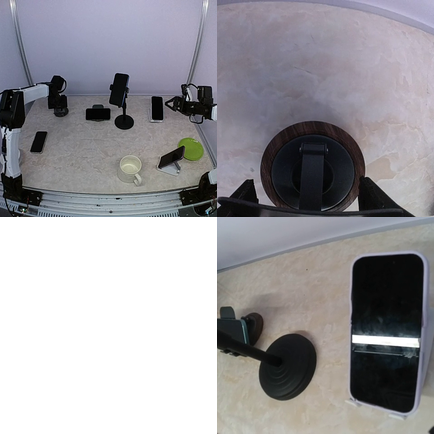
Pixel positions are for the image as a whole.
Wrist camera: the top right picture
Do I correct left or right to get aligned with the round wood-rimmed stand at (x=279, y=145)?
left
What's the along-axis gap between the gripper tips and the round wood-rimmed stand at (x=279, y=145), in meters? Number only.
0.039
